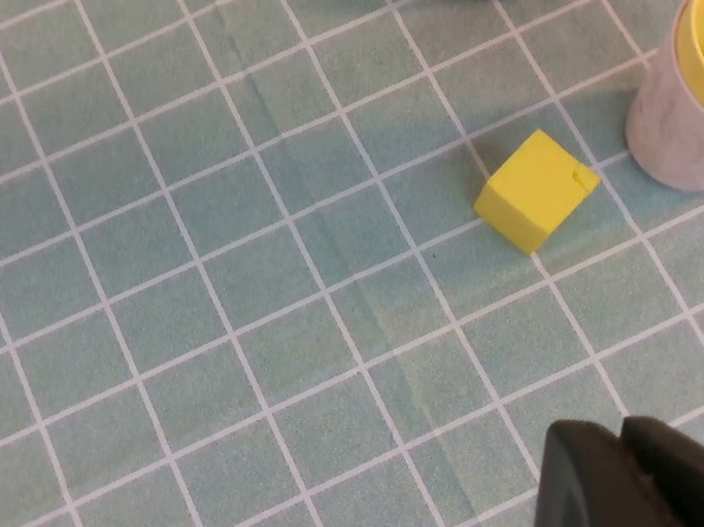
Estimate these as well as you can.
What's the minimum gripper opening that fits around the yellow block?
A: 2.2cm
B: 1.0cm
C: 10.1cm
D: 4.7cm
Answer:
D
